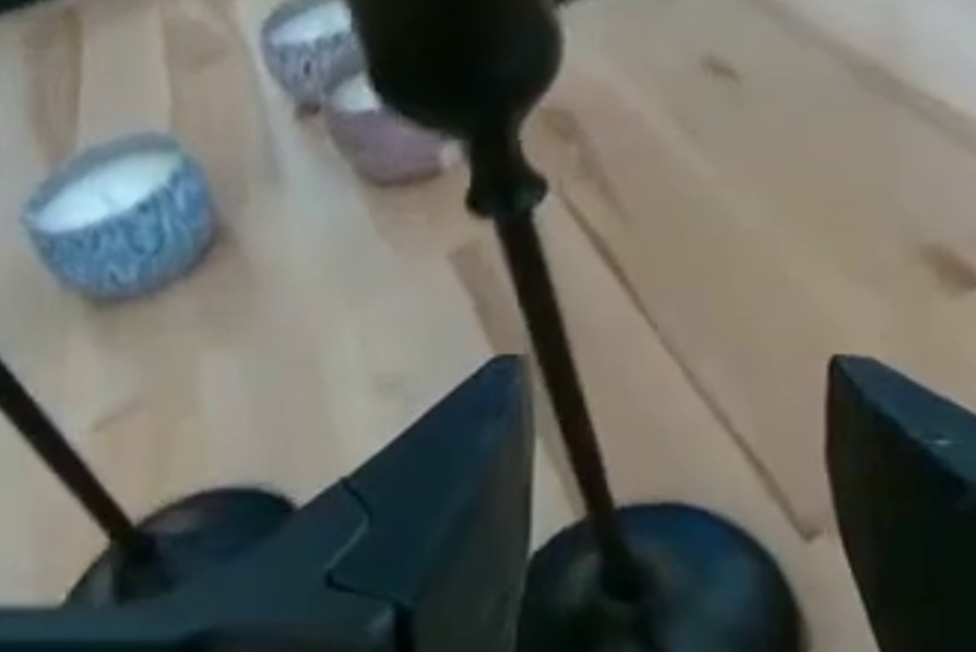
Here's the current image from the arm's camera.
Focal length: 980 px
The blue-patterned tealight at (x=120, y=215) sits 27.6cm from the gripper's fingertips.
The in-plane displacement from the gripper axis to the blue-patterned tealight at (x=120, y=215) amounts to 17.3cm left and 4.8cm down.
